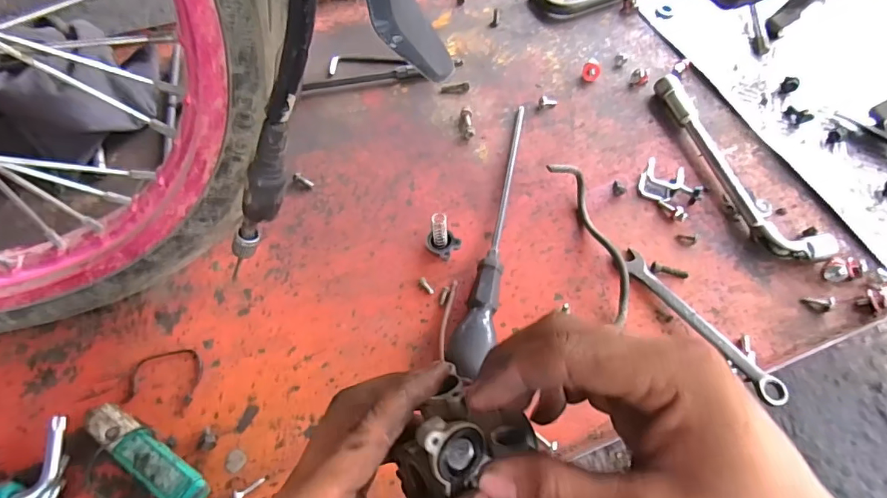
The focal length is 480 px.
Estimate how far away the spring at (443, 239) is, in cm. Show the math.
Opposite edges: (444, 213), (444, 260)
Physical size parallel to the image plane ≈ 4.0 cm
Size in the image = 260 - 213 = 47 px
Distance from the camera = focal length × physical size / size in the image = 480 × 4.0 / 47 = 40.9 cm
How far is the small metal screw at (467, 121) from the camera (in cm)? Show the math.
Opposite edges: (463, 107), (468, 140)
Physical size parallel to the image plane ≈ 3.4 cm
Size in the image = √((468 - 463)² + (140 - 107)²) = 33 px
Distance from the camera = focal length × physical size / size in the image = 480 × 3.4 / 33 = 49.5 cm
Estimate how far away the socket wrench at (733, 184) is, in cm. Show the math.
Opposite edges: (653, 86), (824, 260)
Physical size parallel to the image plane ≈ 23.4 cm
Size in the image = √((824 - 653)² + (260 - 86)²) = 244 px
Distance from the camera = focal length × physical size / size in the image = 480 × 23.4 / 244 = 46.0 cm
